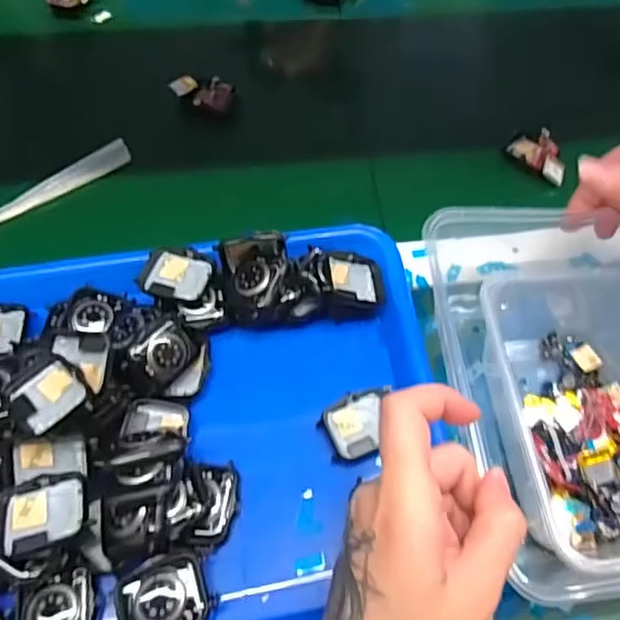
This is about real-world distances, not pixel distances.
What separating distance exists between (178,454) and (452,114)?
1.028 m

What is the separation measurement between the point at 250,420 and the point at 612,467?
0.714 ft

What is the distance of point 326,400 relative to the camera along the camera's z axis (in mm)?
376

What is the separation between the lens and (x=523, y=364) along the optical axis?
36.3cm

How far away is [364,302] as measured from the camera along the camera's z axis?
0.383 metres

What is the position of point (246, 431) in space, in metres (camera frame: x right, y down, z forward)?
(-0.037, 0.074, 0.367)

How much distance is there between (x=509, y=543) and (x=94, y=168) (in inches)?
16.14

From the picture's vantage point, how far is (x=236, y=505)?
1.130 feet

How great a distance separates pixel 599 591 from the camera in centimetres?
24.6

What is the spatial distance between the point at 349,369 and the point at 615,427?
167mm

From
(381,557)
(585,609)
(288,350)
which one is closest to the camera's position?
(381,557)

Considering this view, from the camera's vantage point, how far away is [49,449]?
34.2cm

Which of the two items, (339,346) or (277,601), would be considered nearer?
(277,601)

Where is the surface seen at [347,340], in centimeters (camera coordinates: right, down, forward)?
(2.7, 2.1, 39.5)

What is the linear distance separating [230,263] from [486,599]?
25.5 centimetres

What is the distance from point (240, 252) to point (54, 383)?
135mm

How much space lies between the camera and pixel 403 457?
233mm

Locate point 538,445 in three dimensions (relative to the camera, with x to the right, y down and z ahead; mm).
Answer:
(133, 79, 325)

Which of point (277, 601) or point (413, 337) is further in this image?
point (413, 337)

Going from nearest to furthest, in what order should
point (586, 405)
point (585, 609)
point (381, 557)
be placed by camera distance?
1. point (381, 557)
2. point (585, 609)
3. point (586, 405)

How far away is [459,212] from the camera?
0.349 m

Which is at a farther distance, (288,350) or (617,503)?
(288,350)

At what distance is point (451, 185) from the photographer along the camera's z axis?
1.806ft
